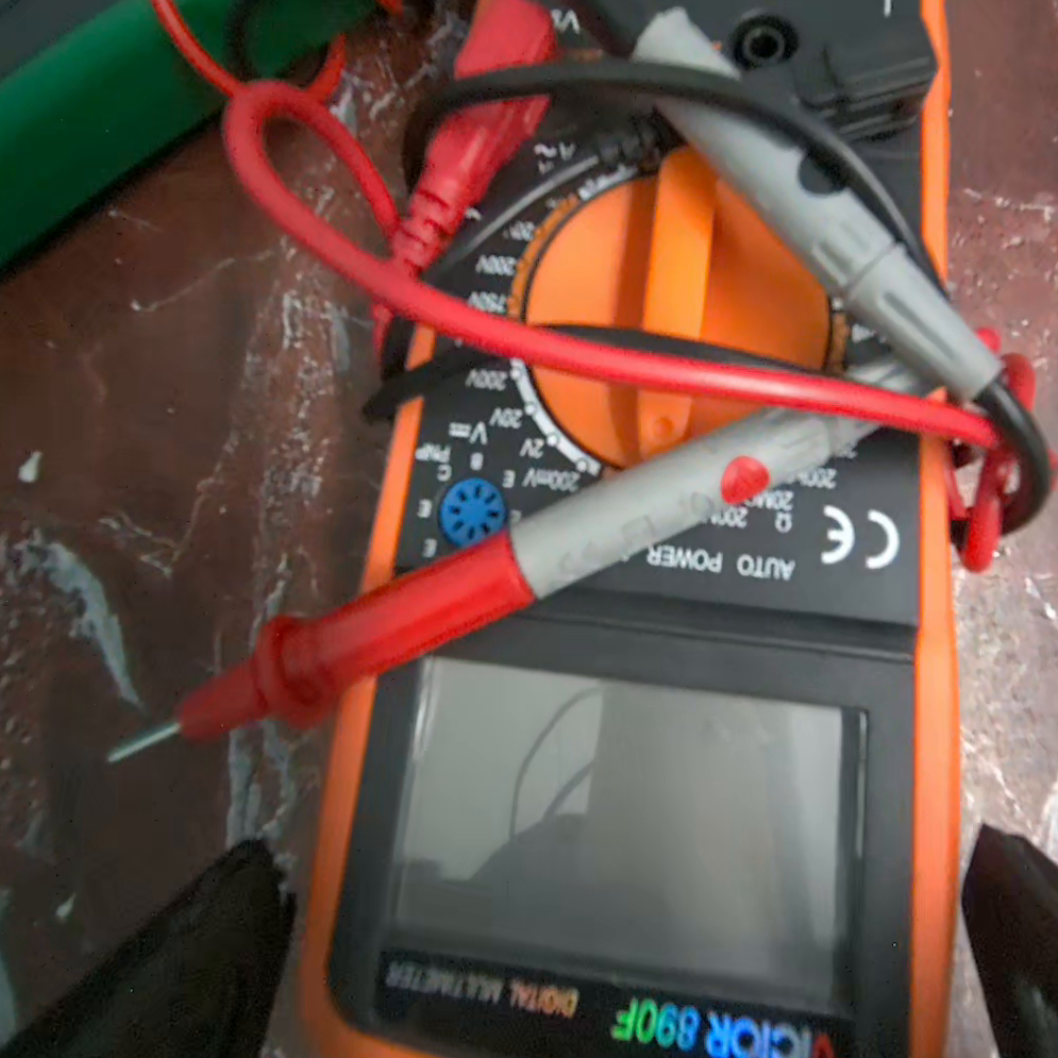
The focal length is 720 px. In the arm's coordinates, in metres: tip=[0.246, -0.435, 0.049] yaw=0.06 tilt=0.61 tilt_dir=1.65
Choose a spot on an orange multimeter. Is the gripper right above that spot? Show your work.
Orange multimeter: at (639, 840)
Going straight down, the gripper lands at: (627, 866)
Offset right in the picture ≈ 0.001 m
Offset up in the picture ≈ 0.006 m
Picture right, in the arm's axes = (cos(yaw), sin(yaw)) = (cos(0.06), sin(0.06)) = (0.998, 0.060)
Picture up, in the arm's axes = (-sin(yaw), cos(yaw)) = (-0.060, 0.998)
Move = offset right · picture right + offset up · picture up = 0.001 · (0.998, 0.060) + 0.006 · (-0.060, 0.998) = (0.001, 0.006) m
Target = tip + move = (0.246, -0.435) + (0.001, 0.006) = (0.247, -0.429) m
Length of the move = √(0.001² + 0.006²) = 0.006 m
Lined up (within 0.02 m)? 0.006 < 0.02, so yes
